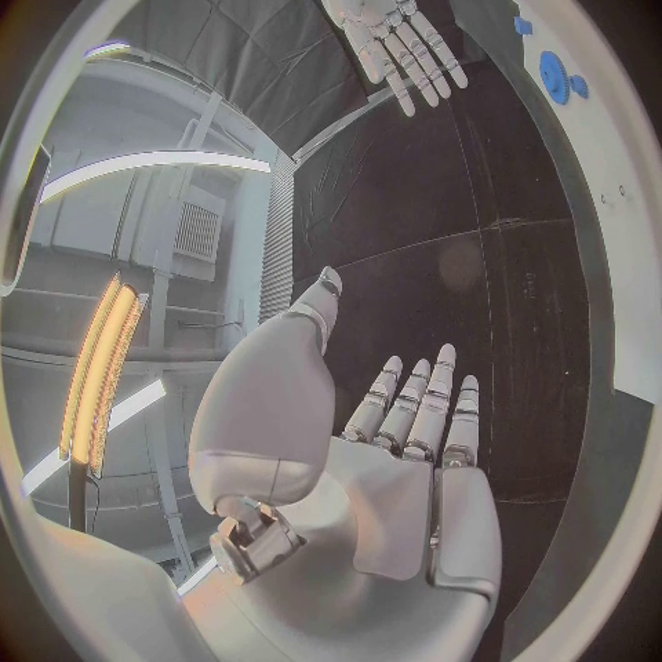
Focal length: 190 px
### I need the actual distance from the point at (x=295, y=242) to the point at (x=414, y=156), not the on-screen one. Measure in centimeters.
Roughly 64.9cm.

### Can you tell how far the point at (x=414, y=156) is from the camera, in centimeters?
Roughly 53.2cm.

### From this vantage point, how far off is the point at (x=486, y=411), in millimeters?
Roughly 395mm.

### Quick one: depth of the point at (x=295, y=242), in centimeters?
Roughly 92.6cm.

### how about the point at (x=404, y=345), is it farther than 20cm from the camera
Yes.

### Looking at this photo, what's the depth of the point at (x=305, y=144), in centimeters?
Roughly 87.2cm.

